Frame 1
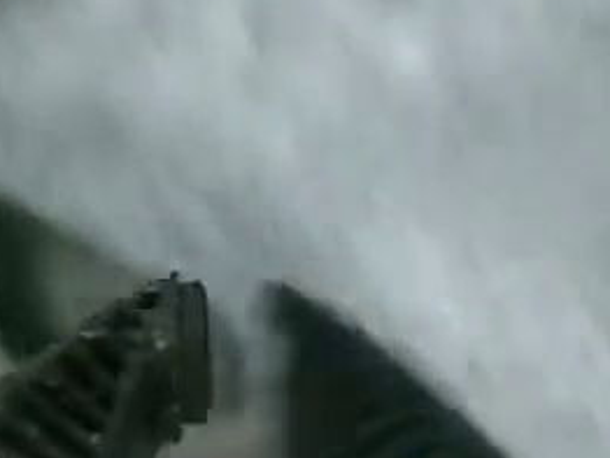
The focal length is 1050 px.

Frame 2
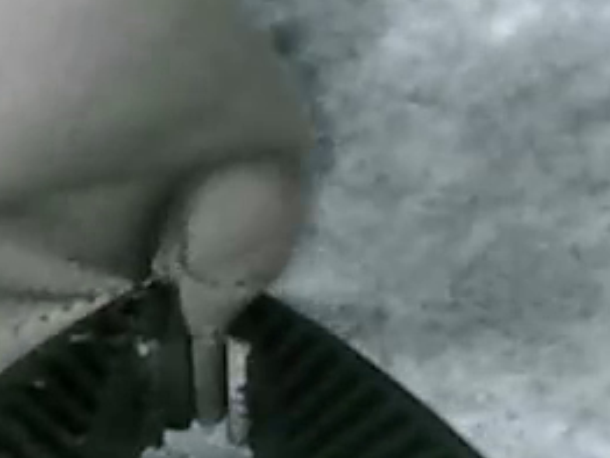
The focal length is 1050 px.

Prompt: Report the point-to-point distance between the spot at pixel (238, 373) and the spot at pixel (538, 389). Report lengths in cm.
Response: 3.6 cm

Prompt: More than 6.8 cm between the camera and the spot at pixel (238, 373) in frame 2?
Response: Yes

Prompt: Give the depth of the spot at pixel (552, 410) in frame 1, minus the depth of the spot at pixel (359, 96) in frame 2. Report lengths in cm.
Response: 8.5 cm

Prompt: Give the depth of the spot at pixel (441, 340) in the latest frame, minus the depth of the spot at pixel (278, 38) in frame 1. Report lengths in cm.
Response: -4.0 cm

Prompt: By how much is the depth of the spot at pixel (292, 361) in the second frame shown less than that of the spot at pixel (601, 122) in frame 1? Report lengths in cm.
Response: 5.2 cm

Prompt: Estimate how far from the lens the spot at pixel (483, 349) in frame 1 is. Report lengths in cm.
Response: 18.3 cm

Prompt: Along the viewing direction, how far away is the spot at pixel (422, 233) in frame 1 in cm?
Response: 17.5 cm

